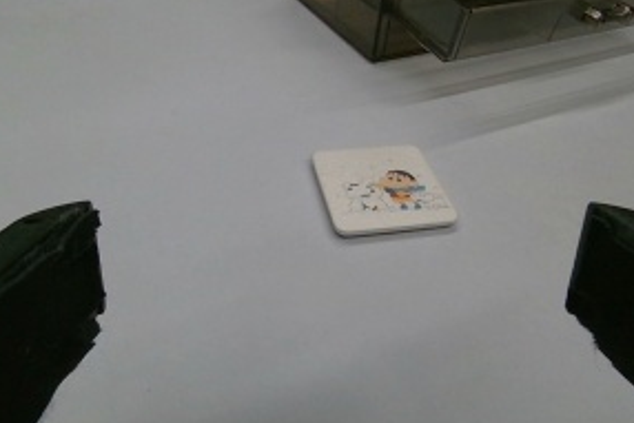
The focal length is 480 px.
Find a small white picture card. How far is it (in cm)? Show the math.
Location: (384, 193)
Opposite edges: (325, 194), (438, 183)
Apparent size = √((438 - 325)² + (194 - 183)²) = 114 px
True size ≈ 5.6 cm
Distance from the camera = focal length × true size / apparent size = 480 × 5.6 / 114 = 23.6 cm
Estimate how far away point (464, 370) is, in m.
0.17
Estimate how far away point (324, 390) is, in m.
0.16
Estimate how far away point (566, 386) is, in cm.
16.7
